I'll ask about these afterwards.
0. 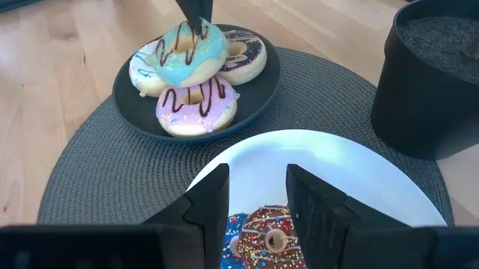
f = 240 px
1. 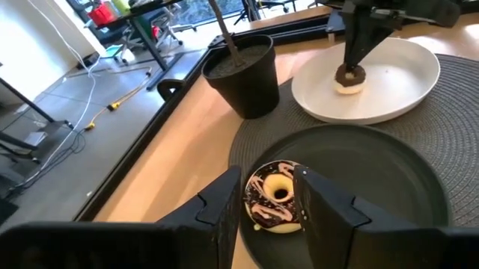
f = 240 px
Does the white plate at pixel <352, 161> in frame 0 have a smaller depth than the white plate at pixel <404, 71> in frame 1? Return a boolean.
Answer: true
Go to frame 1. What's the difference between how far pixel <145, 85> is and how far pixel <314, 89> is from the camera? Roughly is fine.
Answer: 265 cm
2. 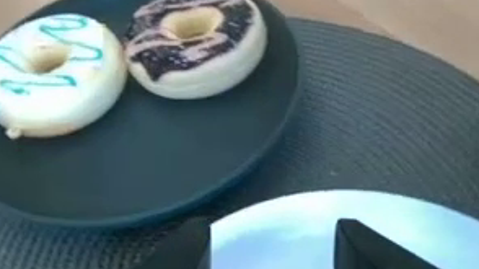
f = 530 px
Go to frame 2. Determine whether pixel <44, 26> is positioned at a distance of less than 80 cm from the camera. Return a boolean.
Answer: true
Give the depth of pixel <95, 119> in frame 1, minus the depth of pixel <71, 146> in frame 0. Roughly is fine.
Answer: 264 cm
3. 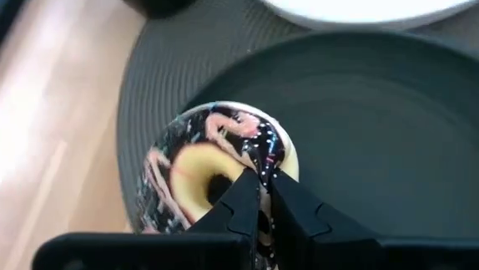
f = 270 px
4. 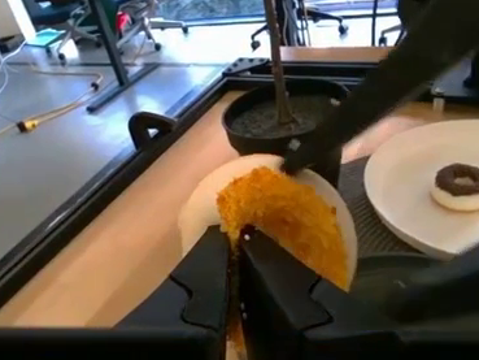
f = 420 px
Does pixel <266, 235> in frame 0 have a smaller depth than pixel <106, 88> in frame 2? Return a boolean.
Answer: true
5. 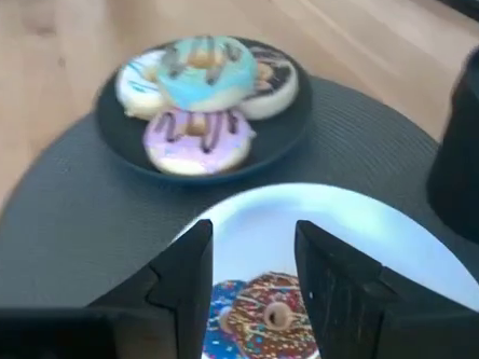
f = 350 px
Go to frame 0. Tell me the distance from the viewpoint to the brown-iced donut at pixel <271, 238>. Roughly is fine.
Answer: 16 cm
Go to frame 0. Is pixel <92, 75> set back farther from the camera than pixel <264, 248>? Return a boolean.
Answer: true
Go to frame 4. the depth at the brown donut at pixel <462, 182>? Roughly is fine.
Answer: 39 cm
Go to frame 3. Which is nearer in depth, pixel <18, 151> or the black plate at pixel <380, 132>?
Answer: the black plate at pixel <380, 132>
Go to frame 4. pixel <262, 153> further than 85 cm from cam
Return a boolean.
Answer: false
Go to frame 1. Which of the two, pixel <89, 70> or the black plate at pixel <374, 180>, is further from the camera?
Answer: pixel <89, 70>
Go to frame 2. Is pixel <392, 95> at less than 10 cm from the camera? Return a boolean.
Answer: false
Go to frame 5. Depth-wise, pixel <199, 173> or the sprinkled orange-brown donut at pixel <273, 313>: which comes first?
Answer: the sprinkled orange-brown donut at pixel <273, 313>
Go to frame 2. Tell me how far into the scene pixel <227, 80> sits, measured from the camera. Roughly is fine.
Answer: 30 cm
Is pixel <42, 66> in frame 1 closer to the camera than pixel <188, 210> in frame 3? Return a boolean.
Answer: false
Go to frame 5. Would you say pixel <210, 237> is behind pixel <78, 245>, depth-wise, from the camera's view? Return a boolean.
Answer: false
